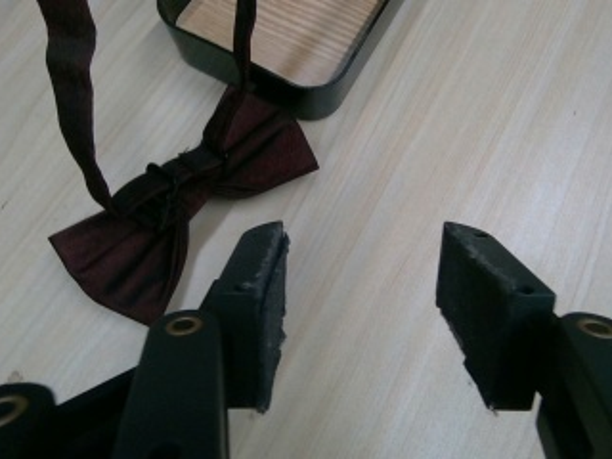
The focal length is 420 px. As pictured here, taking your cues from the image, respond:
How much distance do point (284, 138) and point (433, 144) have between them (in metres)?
0.078

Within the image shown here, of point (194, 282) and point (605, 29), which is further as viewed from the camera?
point (605, 29)

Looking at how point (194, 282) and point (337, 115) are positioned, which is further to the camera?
point (337, 115)

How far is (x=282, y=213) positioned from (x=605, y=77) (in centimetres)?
19.7

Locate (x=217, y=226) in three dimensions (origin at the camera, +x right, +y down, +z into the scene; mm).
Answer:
(-42, -1, 202)

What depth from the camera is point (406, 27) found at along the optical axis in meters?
0.231

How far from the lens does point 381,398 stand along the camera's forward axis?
0.181 metres

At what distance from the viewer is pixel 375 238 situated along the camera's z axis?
0.200 metres

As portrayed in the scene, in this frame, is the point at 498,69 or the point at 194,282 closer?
the point at 194,282

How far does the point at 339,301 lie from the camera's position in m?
0.192

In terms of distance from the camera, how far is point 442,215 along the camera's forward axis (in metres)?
0.203

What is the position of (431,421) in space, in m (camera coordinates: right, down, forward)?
(0.055, 0.084, 0.179)

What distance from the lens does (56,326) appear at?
0.191m

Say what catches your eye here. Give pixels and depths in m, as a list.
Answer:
- tray [324,90]: 0.189 m

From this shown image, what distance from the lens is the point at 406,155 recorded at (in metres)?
0.211

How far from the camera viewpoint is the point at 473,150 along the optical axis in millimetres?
212

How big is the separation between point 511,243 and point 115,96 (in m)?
0.215

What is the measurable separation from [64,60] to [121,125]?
9.6 centimetres
